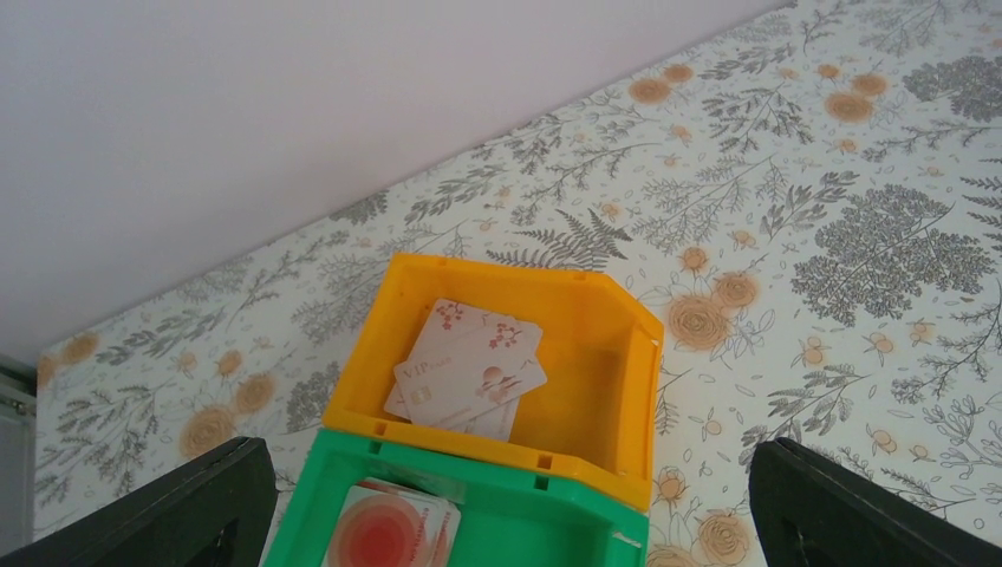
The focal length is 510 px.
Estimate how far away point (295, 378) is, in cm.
38.4
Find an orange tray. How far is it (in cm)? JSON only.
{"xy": [583, 431], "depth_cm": 33.4}
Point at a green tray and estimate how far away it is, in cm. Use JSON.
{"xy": [509, 519], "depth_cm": 30.9}
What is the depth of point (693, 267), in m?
0.395
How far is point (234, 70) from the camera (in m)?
0.349
